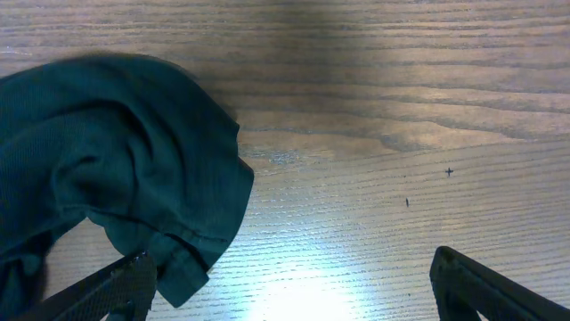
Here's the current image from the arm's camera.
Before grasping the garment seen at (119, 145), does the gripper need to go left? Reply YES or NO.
YES.
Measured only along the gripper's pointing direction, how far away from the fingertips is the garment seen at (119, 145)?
I'd say 3.3 in.
